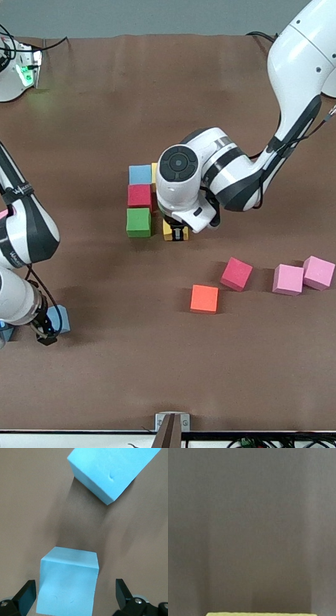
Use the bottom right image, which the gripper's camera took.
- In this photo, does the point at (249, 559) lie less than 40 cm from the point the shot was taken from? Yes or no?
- yes
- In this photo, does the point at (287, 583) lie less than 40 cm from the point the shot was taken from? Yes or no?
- yes
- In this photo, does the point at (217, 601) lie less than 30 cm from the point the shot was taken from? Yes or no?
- yes
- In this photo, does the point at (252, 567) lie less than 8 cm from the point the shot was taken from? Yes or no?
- no
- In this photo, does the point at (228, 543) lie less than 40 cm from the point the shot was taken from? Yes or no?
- yes
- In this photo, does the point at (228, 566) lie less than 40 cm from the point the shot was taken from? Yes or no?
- yes
